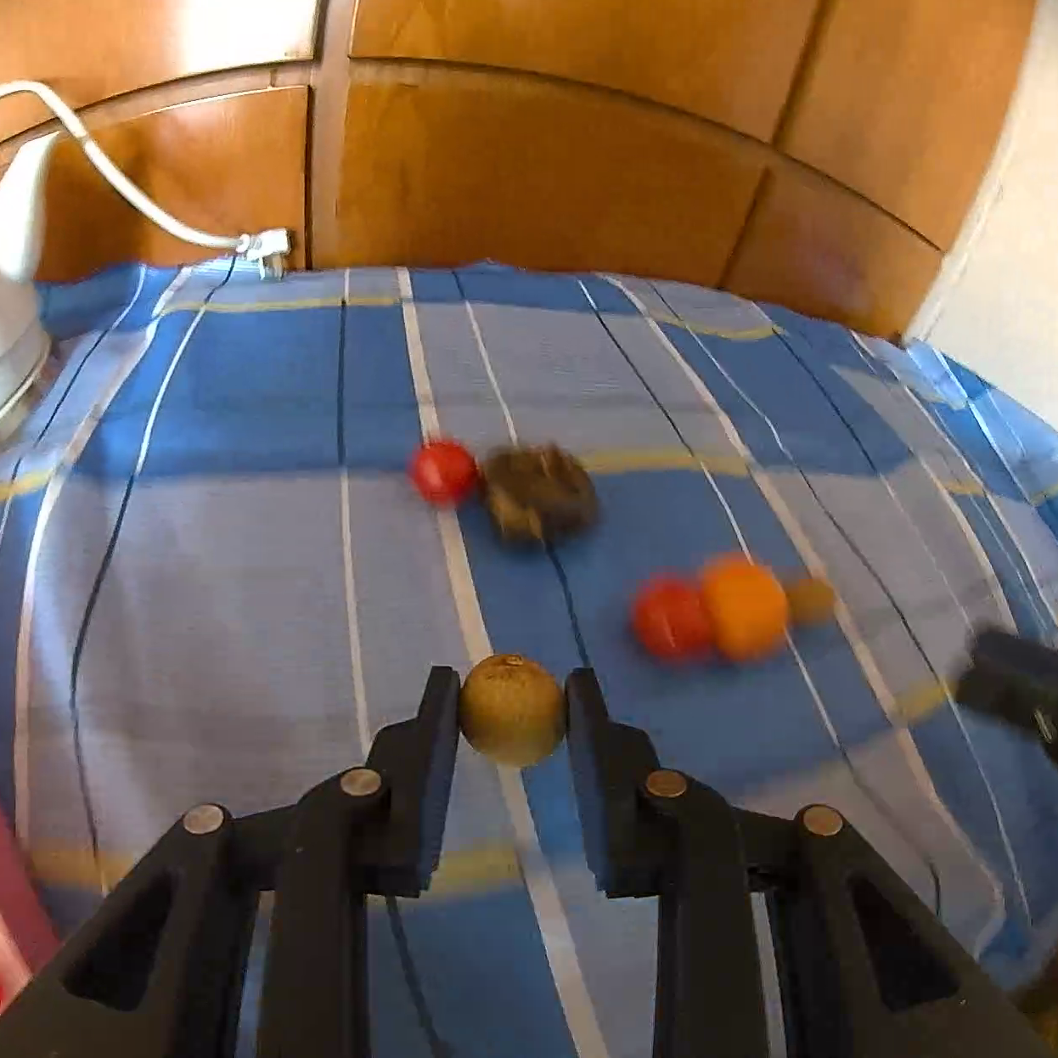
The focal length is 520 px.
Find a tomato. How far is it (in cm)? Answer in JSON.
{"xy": [445, 473], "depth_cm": 19.3}
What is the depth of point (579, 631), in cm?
18.2
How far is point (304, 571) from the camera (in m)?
0.17
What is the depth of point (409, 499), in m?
0.21
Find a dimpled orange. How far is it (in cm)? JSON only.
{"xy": [742, 596], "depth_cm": 17.5}
